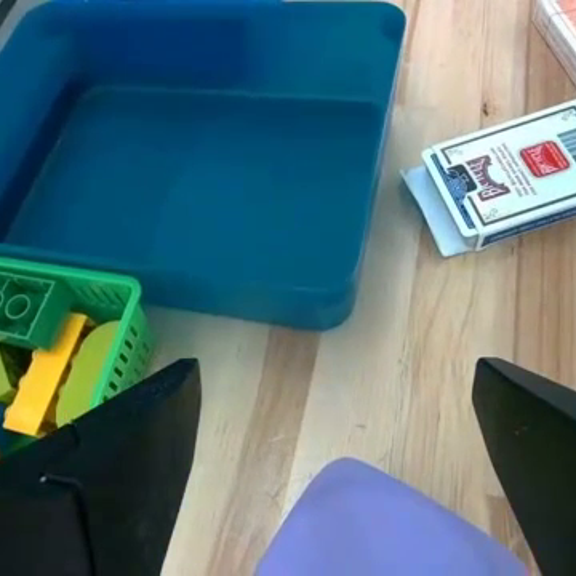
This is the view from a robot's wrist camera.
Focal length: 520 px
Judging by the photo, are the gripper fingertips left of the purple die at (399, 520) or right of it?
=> left
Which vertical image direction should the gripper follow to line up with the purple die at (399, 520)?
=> down
